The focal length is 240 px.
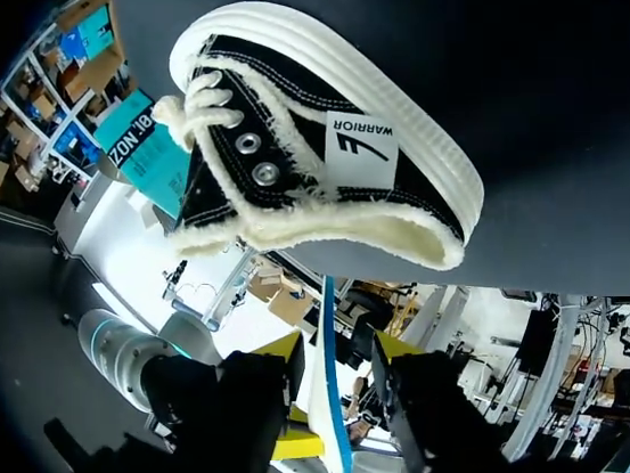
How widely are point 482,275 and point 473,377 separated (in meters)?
4.676

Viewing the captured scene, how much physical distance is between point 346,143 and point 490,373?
5.109 meters

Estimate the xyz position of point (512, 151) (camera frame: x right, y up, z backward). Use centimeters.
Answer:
(10.1, 4.6, -8.7)

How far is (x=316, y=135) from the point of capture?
0.099m

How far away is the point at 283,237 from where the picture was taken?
103 millimetres

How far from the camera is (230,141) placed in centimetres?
9.4

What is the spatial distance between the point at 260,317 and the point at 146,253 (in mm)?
1853

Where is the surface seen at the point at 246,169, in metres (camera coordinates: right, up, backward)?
(-0.028, 0.027, -0.091)

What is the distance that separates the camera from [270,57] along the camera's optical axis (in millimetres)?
95

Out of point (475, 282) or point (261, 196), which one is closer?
point (261, 196)

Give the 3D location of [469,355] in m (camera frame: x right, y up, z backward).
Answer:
(2.714, -2.121, -3.218)

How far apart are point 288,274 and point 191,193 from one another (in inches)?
54.95

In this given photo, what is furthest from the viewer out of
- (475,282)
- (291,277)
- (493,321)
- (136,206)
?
(136,206)

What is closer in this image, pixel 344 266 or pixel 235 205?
pixel 235 205

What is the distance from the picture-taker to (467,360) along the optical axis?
3.217 meters

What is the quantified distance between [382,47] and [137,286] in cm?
358.3

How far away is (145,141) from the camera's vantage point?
353 mm

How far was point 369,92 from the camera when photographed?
0.098m

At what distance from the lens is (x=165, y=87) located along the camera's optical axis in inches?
10.82

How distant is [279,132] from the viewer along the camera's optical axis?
9.6 cm

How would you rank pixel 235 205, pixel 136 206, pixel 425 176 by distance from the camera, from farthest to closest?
pixel 136 206
pixel 425 176
pixel 235 205

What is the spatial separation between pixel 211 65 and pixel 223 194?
79 mm

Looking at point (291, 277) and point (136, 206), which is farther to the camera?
point (136, 206)
